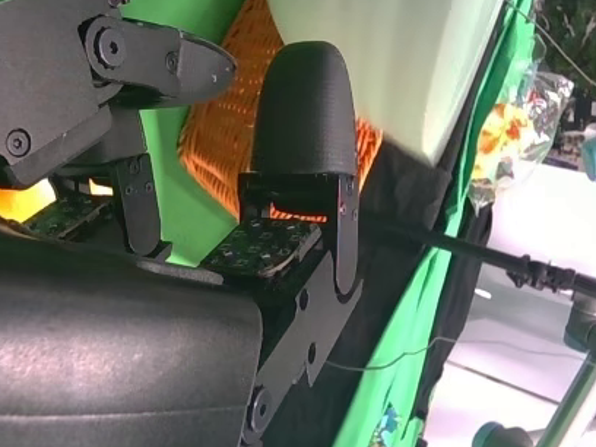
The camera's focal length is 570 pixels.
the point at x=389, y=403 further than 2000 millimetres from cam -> No
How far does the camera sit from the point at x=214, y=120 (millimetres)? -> 363 millimetres
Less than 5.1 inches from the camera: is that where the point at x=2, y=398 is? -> Yes
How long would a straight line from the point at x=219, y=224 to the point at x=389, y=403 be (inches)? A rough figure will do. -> 24 inches
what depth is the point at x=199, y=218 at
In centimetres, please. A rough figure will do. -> 43 centimetres
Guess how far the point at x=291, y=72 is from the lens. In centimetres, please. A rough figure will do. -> 16 centimetres
